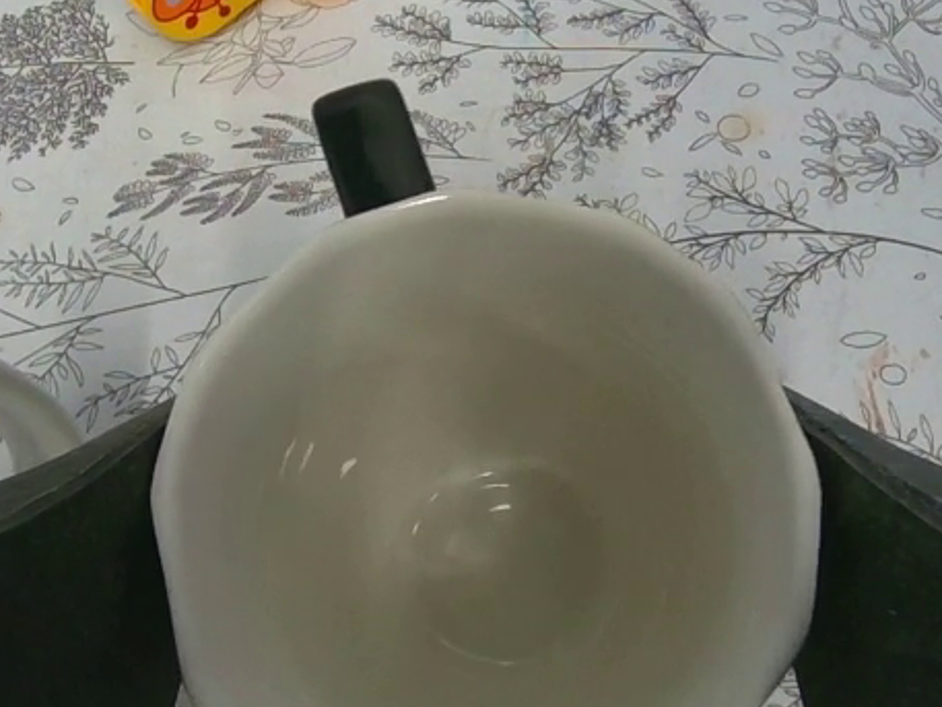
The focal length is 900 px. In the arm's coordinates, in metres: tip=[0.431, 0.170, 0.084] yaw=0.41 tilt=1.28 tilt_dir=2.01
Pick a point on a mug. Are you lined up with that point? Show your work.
Mug: at (489, 485)
Where the gripper would land, going straight down: (483, 404)
Gap right in the image: about 0.003 m
Gap up in the image: about -0.014 m
Image right, in the arm's axes = (cos(yaw), sin(yaw)) = (cos(0.41), sin(0.41)) = (0.917, 0.399)
Image up, in the arm's axes = (-sin(yaw), cos(yaw)) = (-0.399, 0.917)
Move = gap right * image right + gap up * image up = 0.003 * (0.917, 0.399) + (-0.014) * (-0.399, 0.917) = (0.008, -0.012) m
Target = tip + move = (0.431, 0.170) + (0.008, -0.012) = (0.439, 0.158) m
Distance to move = sqrt(0.008^2 + (-0.012)^2) = 0.014 m
Lined up (within 0.02 m)? 0.014 < 0.02, so yes
